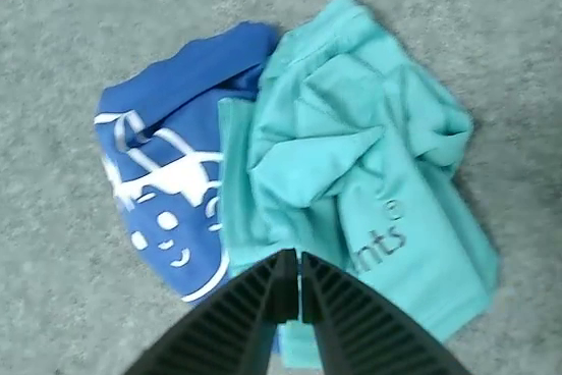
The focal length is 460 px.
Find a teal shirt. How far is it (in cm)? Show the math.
Pixel: (344, 154)
Endpoints: (257, 98), (473, 316)
Apparent size = sqrt((473 - 257)**2 + (316 - 98)**2) = 307 px
Physical size ~ 18.0 cm
Depth = focal length * physical size / apparent size = 460 * 18.0 / 307 = 27.0 cm
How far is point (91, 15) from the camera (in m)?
0.360
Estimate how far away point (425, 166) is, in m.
0.264
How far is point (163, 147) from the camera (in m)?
0.265
